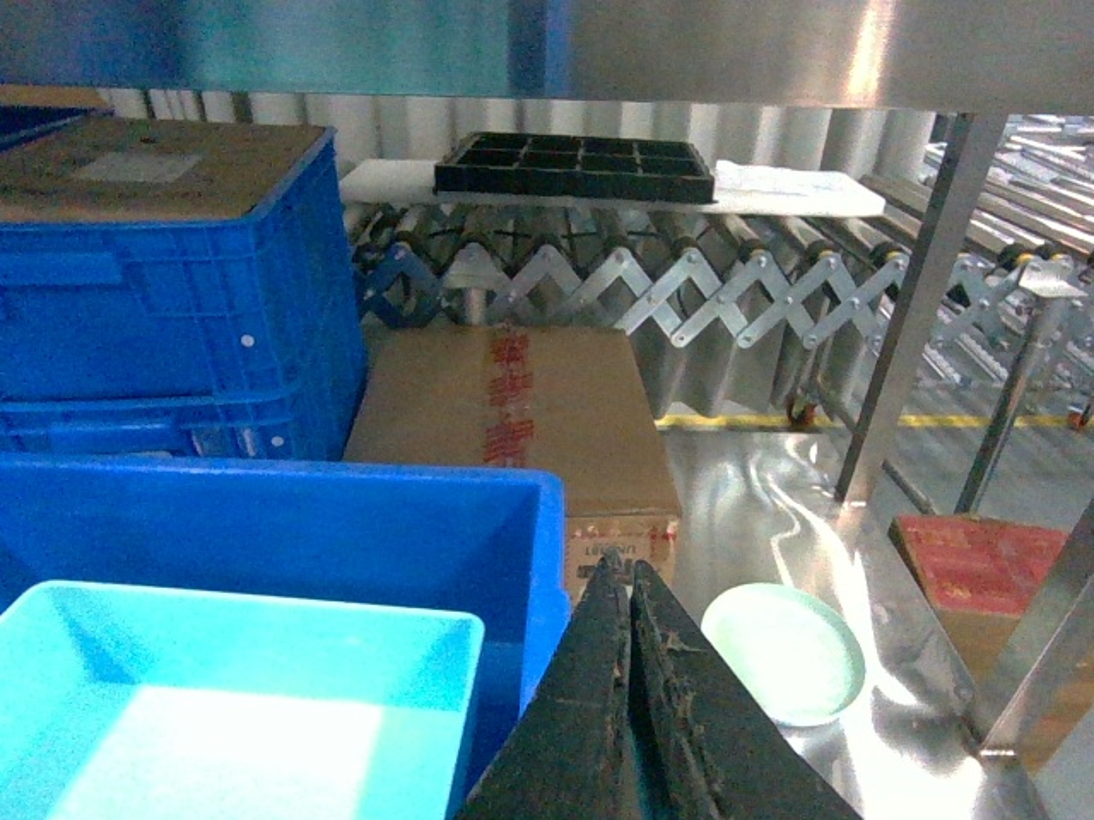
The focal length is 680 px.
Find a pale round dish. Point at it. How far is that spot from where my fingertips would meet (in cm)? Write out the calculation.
Where the fingertips would meet: at (622, 577), depth ≈ 10.1 cm
Pale round dish: at (783, 641), depth ≈ 79.7 cm
Ahead = object depth - fingertip depth = 79.7 - 10.1 = 69.6 cm
Right of the fingertips ≈ 25.0 cm
Down from the fingertips ≈ 23.4 cm
Distance = sqrt(ahead^2 + right^2 + down^2) = sqrt(69.6^2 + 25.0^2 + 23.4^2) = 77.6 cm
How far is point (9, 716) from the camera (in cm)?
45.8
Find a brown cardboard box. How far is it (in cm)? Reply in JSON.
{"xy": [108, 169], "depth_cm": 68.2}
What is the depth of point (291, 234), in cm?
65.8
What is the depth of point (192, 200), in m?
0.62
